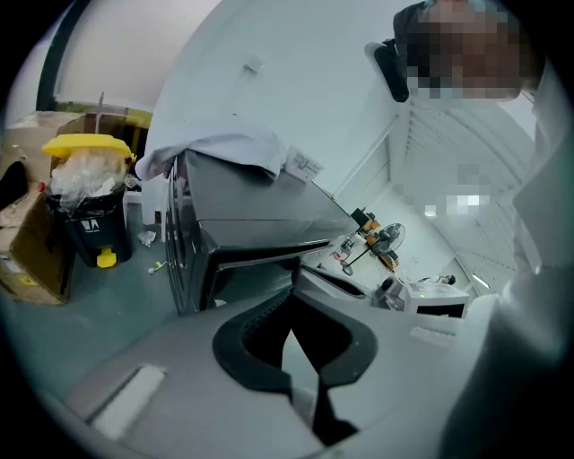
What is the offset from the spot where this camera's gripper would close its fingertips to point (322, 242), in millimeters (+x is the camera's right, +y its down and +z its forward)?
(44, -29, 98)

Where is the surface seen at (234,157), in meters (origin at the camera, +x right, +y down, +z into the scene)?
(-0.097, -0.124, 0.216)

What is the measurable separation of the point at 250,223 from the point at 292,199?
158 mm

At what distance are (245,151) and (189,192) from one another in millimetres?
139

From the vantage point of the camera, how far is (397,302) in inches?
4.20

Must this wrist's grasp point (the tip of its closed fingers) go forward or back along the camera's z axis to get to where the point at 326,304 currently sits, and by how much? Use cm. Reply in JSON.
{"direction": "back", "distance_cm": 3.2}

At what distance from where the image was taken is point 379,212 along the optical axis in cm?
469.4

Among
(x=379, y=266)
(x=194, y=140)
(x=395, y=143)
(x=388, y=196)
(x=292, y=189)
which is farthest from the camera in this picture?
(x=388, y=196)

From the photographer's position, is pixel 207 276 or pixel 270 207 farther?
pixel 270 207

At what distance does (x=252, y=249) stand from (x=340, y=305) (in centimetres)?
8.3

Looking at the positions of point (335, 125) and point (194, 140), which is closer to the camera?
point (194, 140)

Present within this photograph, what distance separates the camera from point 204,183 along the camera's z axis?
0.465ft

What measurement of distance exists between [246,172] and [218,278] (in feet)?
0.653

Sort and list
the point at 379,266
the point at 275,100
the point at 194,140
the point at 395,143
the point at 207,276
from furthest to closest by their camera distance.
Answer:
the point at 379,266 > the point at 395,143 > the point at 275,100 > the point at 194,140 > the point at 207,276

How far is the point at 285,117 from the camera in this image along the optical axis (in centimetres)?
80.9

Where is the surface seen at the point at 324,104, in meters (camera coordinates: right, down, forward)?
(0.281, -0.983, 0.850)

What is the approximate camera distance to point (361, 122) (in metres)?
1.220

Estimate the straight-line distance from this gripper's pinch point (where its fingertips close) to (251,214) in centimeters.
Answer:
9.5

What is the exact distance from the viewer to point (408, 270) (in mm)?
4173

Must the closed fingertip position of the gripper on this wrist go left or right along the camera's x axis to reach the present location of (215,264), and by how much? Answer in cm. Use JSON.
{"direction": "left", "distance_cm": 7.6}

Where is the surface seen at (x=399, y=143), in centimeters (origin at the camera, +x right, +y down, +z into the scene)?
(236.0, -177.7, 215.0)

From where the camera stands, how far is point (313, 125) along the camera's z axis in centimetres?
96.9

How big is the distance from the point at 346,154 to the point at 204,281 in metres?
1.921

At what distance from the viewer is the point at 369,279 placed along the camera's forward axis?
117.72 inches

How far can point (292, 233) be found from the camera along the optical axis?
0.564 ft

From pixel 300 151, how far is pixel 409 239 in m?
5.937

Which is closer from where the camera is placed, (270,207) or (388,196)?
(270,207)
